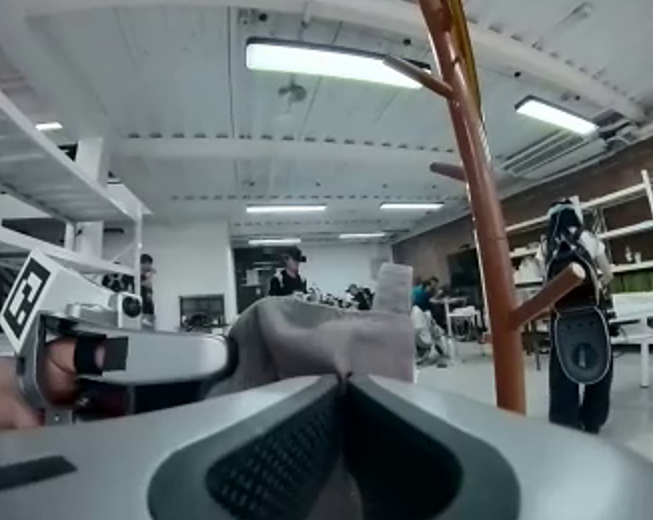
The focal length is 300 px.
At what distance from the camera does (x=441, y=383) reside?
3.194 m

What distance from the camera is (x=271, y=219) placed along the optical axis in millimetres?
5033

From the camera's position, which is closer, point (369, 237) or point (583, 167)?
point (583, 167)

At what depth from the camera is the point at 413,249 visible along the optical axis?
17.541ft

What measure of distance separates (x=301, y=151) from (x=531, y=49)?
8.282 ft

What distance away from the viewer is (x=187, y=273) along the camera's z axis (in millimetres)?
5407

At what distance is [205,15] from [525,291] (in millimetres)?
4659

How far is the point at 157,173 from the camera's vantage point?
142.48 inches

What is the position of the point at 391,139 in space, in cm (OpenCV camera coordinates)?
(77.0, -144.5, 336.3)

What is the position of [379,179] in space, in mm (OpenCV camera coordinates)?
(796, -1222, 4388)

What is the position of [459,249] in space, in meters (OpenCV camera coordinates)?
(2.180, -0.155, 4.670)

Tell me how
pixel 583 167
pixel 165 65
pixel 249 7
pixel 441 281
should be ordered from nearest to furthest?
pixel 249 7, pixel 165 65, pixel 583 167, pixel 441 281

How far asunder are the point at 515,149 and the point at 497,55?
2.382m

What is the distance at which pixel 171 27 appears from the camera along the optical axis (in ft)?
5.025

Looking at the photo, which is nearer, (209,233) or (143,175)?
(143,175)

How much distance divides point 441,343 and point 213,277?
4.131 meters

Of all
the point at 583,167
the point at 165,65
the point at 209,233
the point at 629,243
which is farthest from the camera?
the point at 209,233

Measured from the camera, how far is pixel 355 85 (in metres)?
2.329

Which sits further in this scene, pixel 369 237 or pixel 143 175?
pixel 369 237

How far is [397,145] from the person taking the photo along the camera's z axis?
352.4 cm

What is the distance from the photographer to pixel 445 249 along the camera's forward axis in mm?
4867

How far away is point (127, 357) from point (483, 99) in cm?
332.0

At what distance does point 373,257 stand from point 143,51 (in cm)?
462.2
